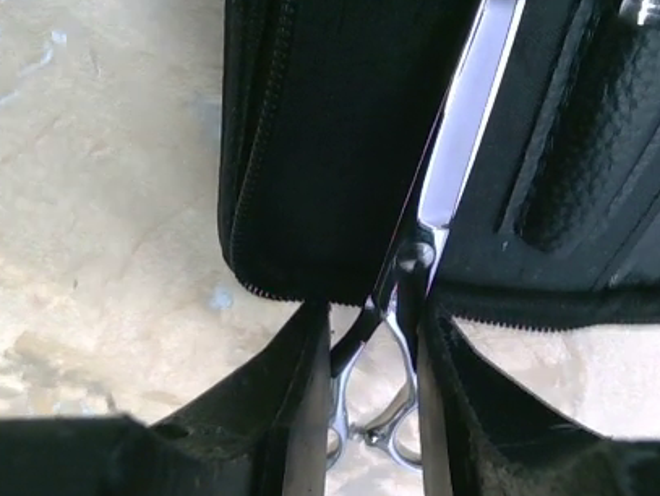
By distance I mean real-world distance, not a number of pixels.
- What distance is there between the spot at pixel x=440, y=419 and the spot at pixel x=72, y=329? Reply in plain English.
- From the spot at pixel x=440, y=419 to the spot at pixel x=72, y=329 it is 10.7 centimeters.
- In this picture, how far from the camera is the spot at pixel x=72, y=329? Reply in plain English.
- The spot at pixel x=72, y=329 is at a depth of 16.2 centimeters.
- How far off is the spot at pixel x=550, y=187 from whoever took this picture? Reply in plain English.
- From the viewpoint of this photo, the spot at pixel x=550, y=187 is 12.1 centimeters away.
- So how far away from us is the spot at pixel x=300, y=295 in this picture? Reply in plain English.
- The estimated depth of the spot at pixel x=300, y=295 from the camera is 14.7 centimeters.
